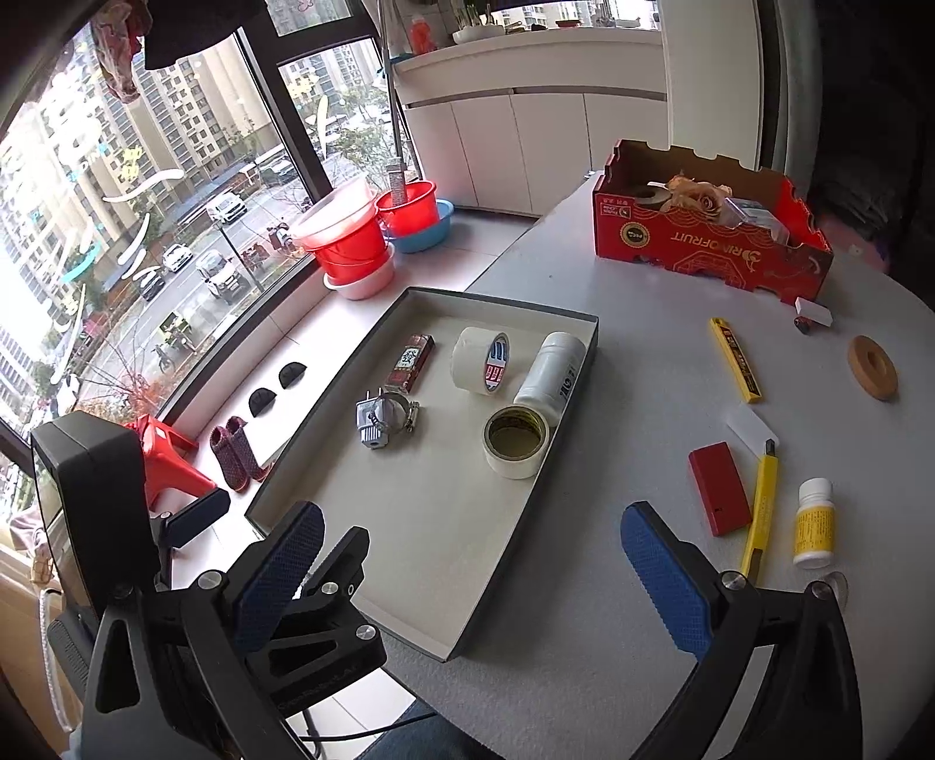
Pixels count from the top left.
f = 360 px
Q1. If the arm adds an item to the left end of the row formed by the grey plug and the flat tape roll, which one does it go next to, the flat tape roll or the grey plug?
A1. The grey plug

Q2. To reach the yellow cutter from the image centre, should the gripper move towards or away from the image's left edge?
A2. Away from

Q3. To move the yellow cutter farther from the middle of the picture, which way would it have to go, right or left?
A3. Right

Q4. If you cut the photo vertically between the grey plug and the red block at 719,488, would the red block at 719,488 be on the left-hand piece?
A4. No

